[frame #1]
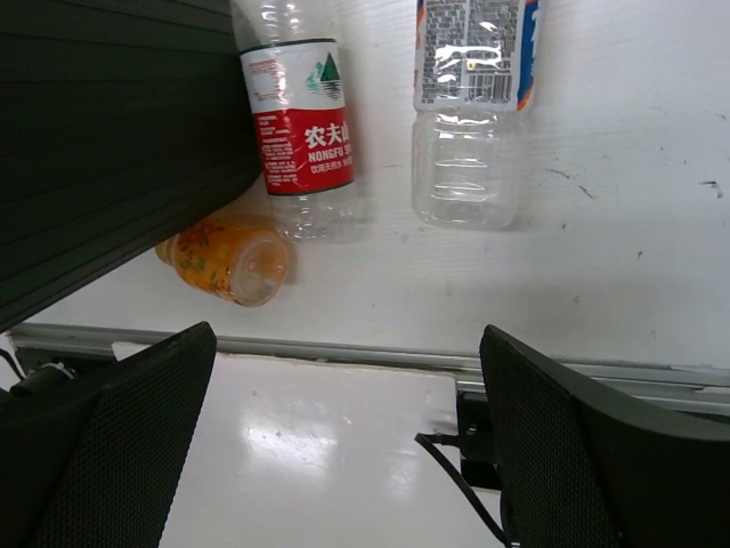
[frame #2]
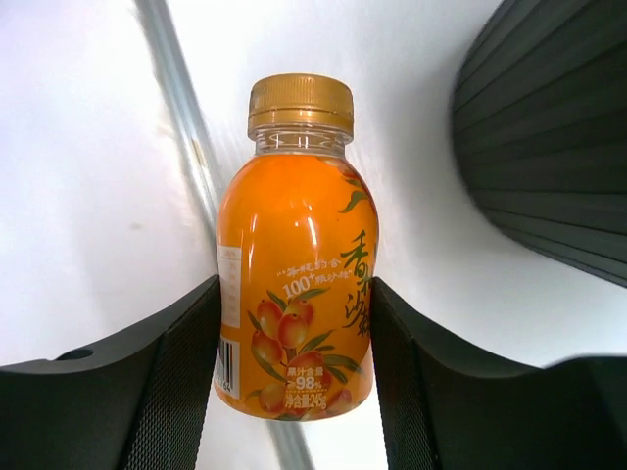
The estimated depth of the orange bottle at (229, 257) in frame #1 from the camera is three hundred twenty-eight millimetres.
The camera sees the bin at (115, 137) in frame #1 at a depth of two hundred three millimetres.
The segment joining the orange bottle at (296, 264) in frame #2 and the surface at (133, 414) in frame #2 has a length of fifty-seven millimetres.
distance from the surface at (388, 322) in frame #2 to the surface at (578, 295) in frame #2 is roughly two hundred nineteen millimetres
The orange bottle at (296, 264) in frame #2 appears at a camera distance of one hundred fourteen millimetres.
